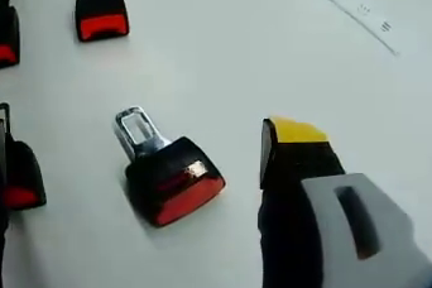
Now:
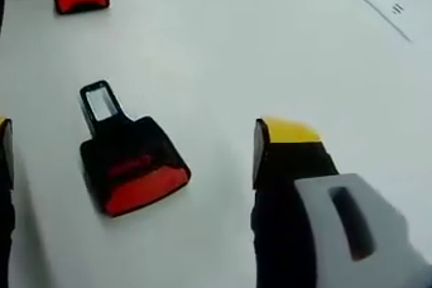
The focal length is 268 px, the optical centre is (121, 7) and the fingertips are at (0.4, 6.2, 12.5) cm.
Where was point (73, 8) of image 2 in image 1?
[94, 35]
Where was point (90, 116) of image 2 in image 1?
[129, 141]
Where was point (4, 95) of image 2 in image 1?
[32, 122]
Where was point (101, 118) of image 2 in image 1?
[139, 141]
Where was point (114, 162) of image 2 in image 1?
[159, 179]
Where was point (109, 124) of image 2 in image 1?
[147, 147]
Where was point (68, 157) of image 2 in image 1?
[107, 179]
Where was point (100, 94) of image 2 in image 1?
[134, 119]
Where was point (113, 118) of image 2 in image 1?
[149, 141]
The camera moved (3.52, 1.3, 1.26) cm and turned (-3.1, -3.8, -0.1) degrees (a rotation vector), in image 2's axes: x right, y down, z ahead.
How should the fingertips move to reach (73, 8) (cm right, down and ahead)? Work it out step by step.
In image 1: (94, 35)
Lens distortion: small
Without the rotation = (94, 35) rotated by (3.1, 3.8, 0.1) degrees = (112, 20)
Shift in x = 112 - 73 = 39 px
Pixels from centre = 112 - 121 = -9 px
Depth = (focal length × move right - pixels from centre × move ahead) / shift = (268 × 3.52 - (-9) × 1.26) / 39 = (943.36 - (-11.34)) / 39 = 954.7 / 39 = 24.5 cm
Right of the camera = (x - centre x) × depth / focal length = (73 - 121) × 24.5 / 268 = -4.4 cm
Down from the camera = (y - centre y) × depth / focal length = (8 - 7) × 24.5 / 268 = 0.1 cm
From the fingertips = (right, down, depth) - fingertips = (-4.4, 0.1, 24.5) - (0.4, 6.2, 12.5) = (-4.8, -6.1, 12.0) cm
Between the fingers? no
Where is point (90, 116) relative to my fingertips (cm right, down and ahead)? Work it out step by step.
In image 1: (129, 141)
Lens distortion: noticeable, but triangulation still works here
Without the rotation = (129, 141) rotated by (3.1, 3.8, 0.1) degrees = (146, 124)
Shift in x = 146 - 90 = 56 px
Pixels from centre = 146 - 121 = 25 px
Depth = (focal length × move right - pixels from centre × move ahead) / shift = (268 × 3.52 - 25 × 1.26) / 56 = (943.36 - 31.5) / 56 = 911.86 / 56 = 16.3 cm
Right of the camera ≈ -2.0 cm
Down from the camera ≈ 7.1 cm
From the fingertips = (right, down, depth) - fingertips = (-2.0, 7.1, 16.3) - (0.4, 6.2, 12.5) = (-2.4, 0.9, 3.8) cm
Between the fingers? no
